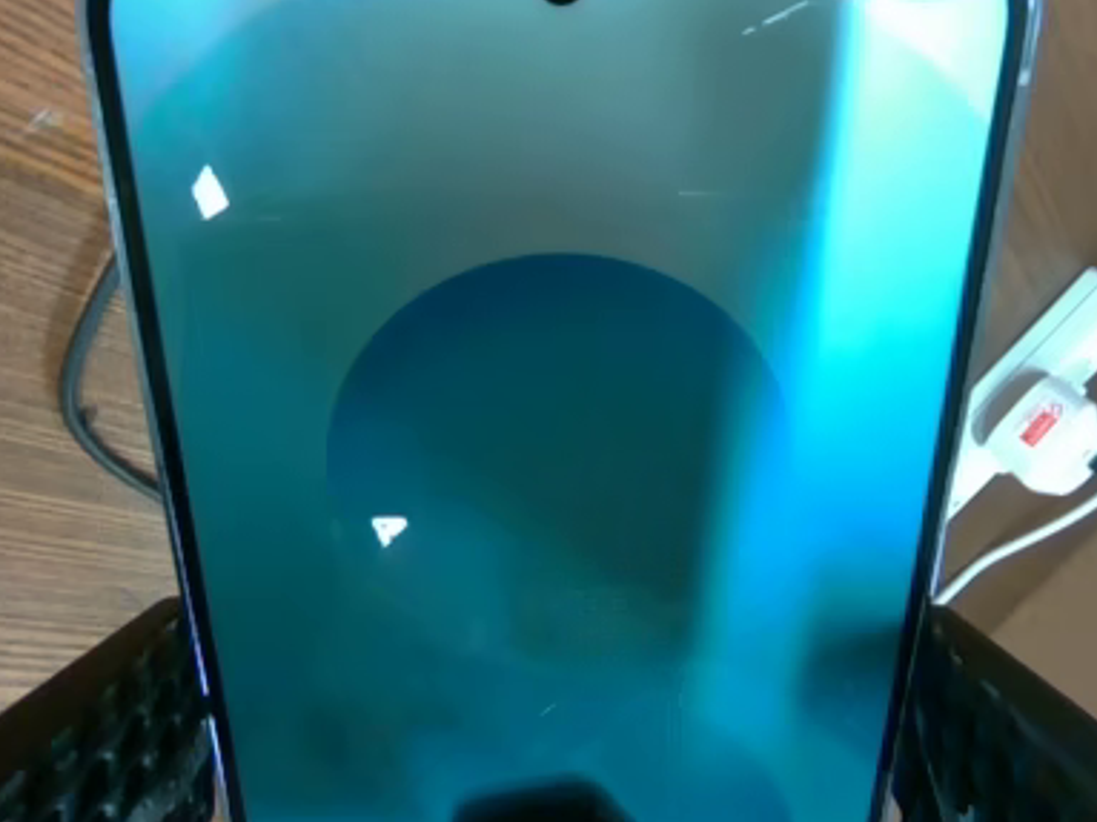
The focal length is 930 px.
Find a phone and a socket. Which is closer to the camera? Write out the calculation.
Phone: pixel (559, 147), depth ≈ 7.1 cm
Socket: pixel (1075, 339), depth ≈ 44.8 cm
Depths: 7.1 < 44.8
Answer: phone
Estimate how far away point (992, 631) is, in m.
0.785
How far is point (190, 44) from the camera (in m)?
0.069
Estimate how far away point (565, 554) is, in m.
0.084
